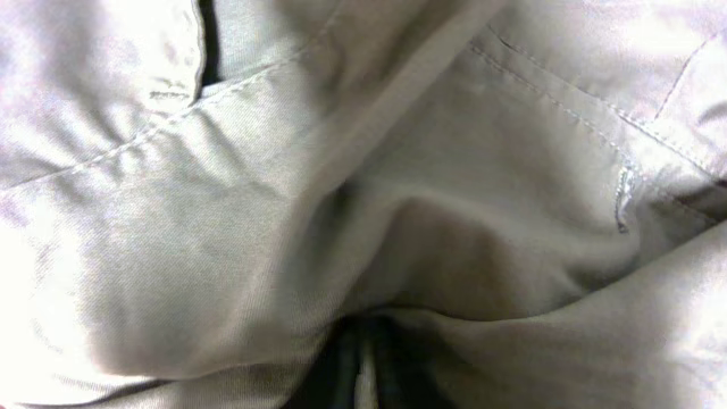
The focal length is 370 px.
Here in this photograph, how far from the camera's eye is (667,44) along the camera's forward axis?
116 millimetres

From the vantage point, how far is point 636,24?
11.7cm

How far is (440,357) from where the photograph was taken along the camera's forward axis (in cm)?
10.4

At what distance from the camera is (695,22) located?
4.60 inches

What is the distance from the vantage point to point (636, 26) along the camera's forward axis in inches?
4.61

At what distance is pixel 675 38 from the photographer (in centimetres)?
11.6

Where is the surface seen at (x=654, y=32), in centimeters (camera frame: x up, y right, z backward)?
(5.5, 9.2, -11.7)

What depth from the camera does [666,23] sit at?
0.383 feet

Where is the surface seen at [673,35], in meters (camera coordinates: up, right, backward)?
(0.054, 0.098, -0.116)

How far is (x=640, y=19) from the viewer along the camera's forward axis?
0.384 feet

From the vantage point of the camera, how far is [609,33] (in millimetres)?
118
